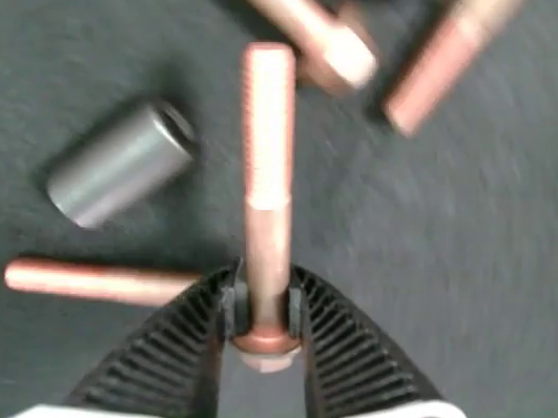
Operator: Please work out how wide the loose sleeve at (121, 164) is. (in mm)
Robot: 18 mm
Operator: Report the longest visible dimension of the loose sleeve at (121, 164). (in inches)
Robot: 1.5 in
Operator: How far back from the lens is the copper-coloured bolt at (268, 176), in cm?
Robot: 10.2 cm
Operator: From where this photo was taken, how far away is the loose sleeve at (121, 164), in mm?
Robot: 111 mm
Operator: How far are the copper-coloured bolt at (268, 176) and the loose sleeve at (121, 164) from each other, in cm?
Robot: 3.6 cm
